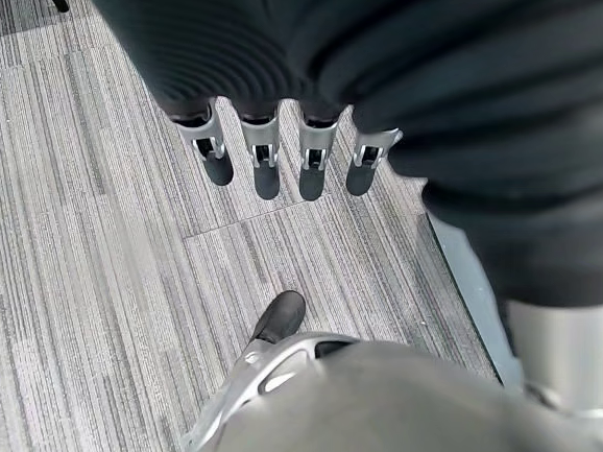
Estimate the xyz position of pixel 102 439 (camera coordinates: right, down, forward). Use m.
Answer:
(-0.334, 0.360, 0.531)

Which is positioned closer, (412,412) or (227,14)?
(227,14)

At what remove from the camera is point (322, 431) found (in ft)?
0.474

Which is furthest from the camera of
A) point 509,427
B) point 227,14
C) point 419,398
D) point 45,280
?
point 45,280

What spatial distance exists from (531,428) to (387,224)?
604 millimetres

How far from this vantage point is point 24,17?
2.444ft

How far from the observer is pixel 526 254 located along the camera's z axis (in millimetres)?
62

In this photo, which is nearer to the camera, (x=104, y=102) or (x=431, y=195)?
(x=431, y=195)

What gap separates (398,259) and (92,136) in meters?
0.671

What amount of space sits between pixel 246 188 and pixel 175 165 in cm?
15.1

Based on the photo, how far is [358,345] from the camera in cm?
19.8

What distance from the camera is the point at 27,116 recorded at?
0.677 m

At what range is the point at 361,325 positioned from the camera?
619 mm

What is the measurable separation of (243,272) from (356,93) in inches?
23.25

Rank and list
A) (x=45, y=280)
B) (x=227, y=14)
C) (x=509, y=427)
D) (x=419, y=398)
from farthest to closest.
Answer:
1. (x=45, y=280)
2. (x=419, y=398)
3. (x=509, y=427)
4. (x=227, y=14)

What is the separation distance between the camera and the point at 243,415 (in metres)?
0.185

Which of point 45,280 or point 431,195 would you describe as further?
point 45,280

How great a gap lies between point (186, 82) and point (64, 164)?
0.726 meters

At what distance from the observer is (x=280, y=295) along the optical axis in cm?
60.4

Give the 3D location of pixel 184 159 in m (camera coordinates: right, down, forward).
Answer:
(-0.242, -0.137, 0.687)

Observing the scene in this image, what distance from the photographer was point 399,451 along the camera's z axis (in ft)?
0.390

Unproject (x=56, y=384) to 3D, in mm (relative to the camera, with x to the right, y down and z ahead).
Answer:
(-418, 272, 547)

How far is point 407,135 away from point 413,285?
0.639m
